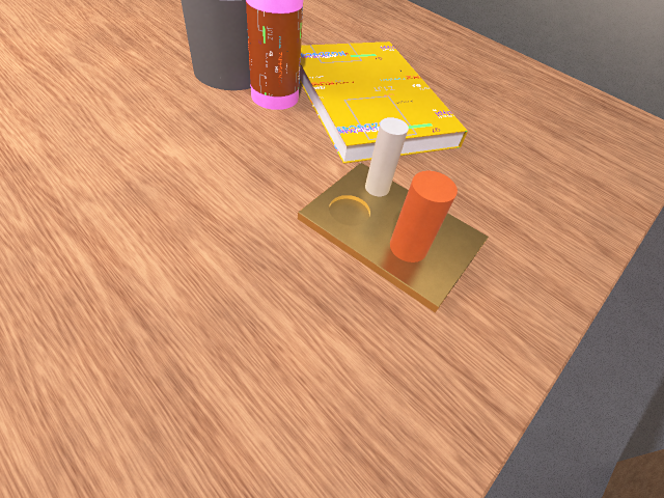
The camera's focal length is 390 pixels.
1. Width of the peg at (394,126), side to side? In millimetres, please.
22
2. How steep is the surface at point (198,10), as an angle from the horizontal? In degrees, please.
90
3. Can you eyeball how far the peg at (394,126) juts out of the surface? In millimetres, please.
64
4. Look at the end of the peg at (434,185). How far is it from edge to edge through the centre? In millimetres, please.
30
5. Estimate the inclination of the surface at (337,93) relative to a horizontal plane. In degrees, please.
0
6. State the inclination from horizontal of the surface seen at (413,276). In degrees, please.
0
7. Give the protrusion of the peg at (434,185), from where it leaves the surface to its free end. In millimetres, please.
65
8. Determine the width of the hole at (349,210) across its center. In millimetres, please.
35
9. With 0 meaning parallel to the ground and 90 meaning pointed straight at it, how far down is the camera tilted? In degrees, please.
51
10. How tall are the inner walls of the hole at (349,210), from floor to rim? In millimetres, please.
4
